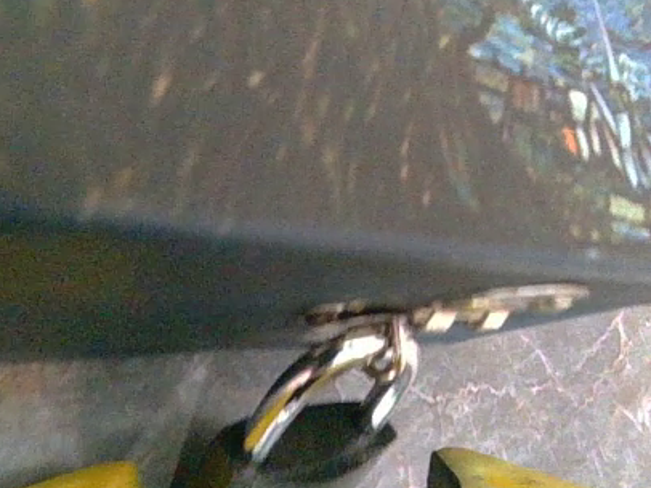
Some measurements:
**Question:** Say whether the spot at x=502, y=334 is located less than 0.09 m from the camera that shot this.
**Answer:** No.

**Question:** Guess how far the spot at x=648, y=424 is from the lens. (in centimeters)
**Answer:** About 22.0 cm.

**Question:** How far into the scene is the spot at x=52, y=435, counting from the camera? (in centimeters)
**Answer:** It's about 9.4 cm away.

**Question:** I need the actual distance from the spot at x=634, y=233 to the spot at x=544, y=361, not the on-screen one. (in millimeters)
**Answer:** Just about 129 mm.

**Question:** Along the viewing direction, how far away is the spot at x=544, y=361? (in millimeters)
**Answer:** 189 mm from the camera.

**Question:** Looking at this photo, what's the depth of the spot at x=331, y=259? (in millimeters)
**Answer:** Looks like 43 mm.

